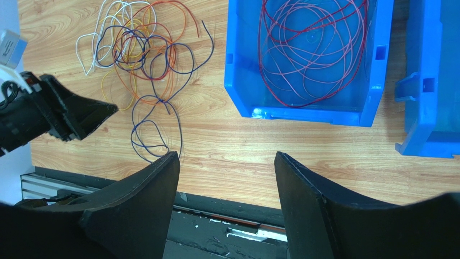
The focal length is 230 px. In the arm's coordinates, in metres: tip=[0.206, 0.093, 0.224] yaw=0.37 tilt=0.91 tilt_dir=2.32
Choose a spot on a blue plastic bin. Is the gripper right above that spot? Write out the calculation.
Blue plastic bin: pixel (345, 105)
Where the gripper would land: (290, 132)
Gap right in the image ≈ 0.072 m
Gap up in the image ≈ 0.037 m
Image right, in the arm's axes = (cos(yaw), sin(yaw)) = (cos(0.37), sin(0.37)) = (0.932, 0.362)
Image up, in the arm's axes = (-sin(yaw), cos(yaw)) = (-0.362, 0.932)
Move = gap right · image right + gap up · image up = 0.072 · (0.932, 0.362) + 0.037 · (-0.362, 0.932) = (0.054, 0.061) m
New position = tip + move = (0.206, 0.093) + (0.054, 0.061) = (0.260, 0.154) m
Length of the move = √(0.054² + 0.061²) = 0.081 m
Lined up (within 0.02 m)? 0.081 ≥ 0.02, so no
